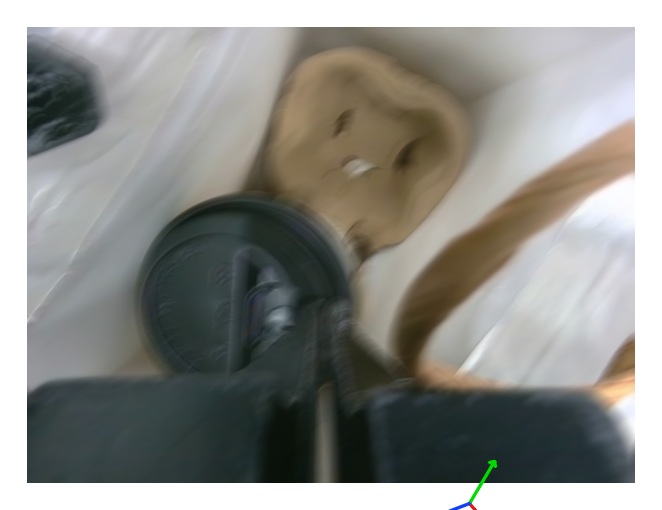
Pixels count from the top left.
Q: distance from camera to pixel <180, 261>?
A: 0.159 m
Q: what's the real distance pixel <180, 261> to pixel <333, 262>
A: 0.060 m
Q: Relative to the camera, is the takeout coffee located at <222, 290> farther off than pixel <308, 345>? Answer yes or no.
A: Yes
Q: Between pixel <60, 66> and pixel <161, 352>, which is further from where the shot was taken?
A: Pixel <161, 352>
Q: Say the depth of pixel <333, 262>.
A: 0.157 m
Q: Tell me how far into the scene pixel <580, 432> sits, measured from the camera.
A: 0.031 m
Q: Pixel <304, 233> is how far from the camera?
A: 0.157 m
